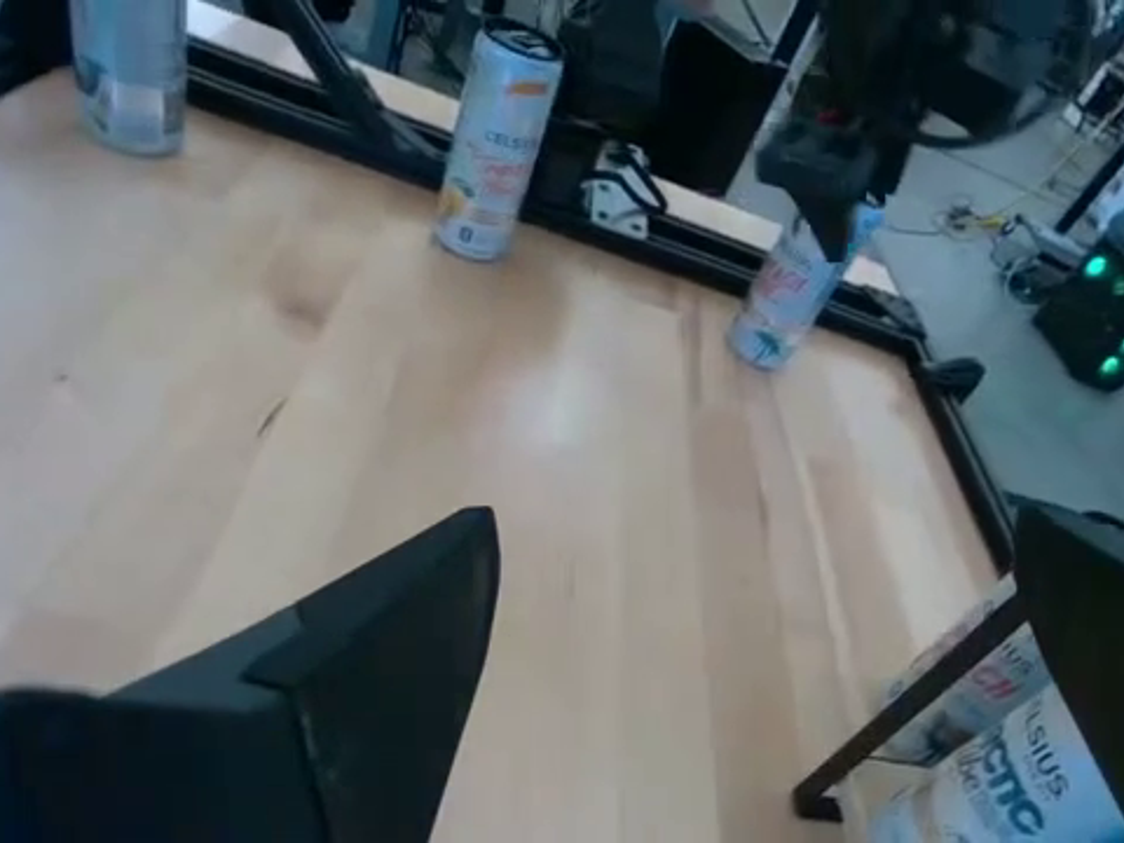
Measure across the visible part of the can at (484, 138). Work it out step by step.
Real size ≈ 5.5 cm
Endpoints: (456, 131), (538, 151)
Apparent size = sqrt((538 - 456)^2 + (151 - 131)^2) = 84 px
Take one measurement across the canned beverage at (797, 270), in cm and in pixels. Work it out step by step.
Real size ≈ 5.5 cm
Endpoints: (771, 253), (831, 294)
Apparent size = sqrt((831 - 771)^2 + (294 - 253)^2) = 73 px
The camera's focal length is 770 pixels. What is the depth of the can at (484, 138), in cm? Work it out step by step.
Distance from the camera = focal length * real size / apparent size = 770 * 5.5 / 84 = 50.4 cm
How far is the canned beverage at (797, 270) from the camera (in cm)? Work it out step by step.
Distance from the camera = focal length * real size / apparent size = 770 * 5.5 / 73 = 58.0 cm
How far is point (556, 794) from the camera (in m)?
0.313
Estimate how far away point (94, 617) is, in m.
0.289
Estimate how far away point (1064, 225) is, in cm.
421.3
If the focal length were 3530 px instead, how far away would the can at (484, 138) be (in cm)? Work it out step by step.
Distance from the camera = focal length * real size / apparent size = 3530 * 5.5 / 84 = 231.1 cm
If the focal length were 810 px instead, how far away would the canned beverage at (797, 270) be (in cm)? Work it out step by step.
Distance from the camera = focal length * real size / apparent size = 810 * 5.5 / 73 = 61.0 cm
